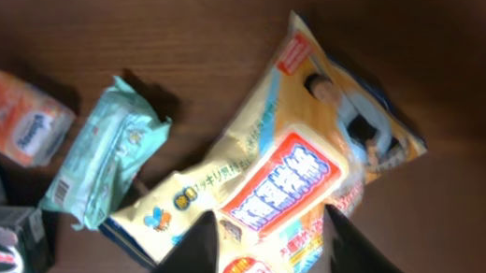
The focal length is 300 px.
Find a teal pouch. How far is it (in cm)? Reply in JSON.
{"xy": [124, 134], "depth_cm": 22.6}
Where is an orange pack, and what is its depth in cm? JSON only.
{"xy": [18, 119], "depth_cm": 23.9}
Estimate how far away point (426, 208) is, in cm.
24.4
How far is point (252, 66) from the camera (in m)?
0.261
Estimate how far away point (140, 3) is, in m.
0.272
